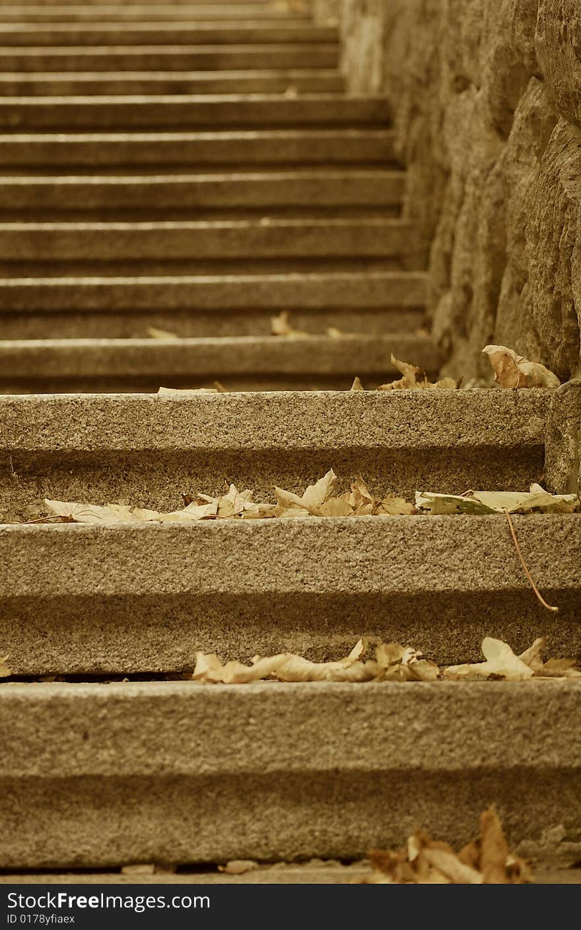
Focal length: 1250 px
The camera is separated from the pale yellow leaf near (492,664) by 115.4 cm.
